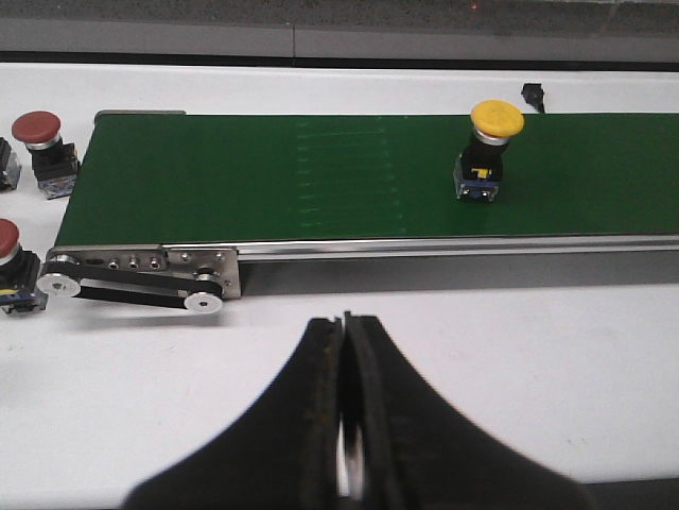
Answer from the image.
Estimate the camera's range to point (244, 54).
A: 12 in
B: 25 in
B
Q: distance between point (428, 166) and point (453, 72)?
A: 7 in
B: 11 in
B
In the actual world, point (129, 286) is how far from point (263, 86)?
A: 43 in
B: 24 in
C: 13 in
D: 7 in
C
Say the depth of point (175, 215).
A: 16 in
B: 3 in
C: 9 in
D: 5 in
A
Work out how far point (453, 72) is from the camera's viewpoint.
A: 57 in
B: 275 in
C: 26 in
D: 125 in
C
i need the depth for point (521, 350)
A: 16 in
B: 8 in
A
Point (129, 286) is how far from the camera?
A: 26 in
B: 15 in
B
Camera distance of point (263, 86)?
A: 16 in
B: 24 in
B
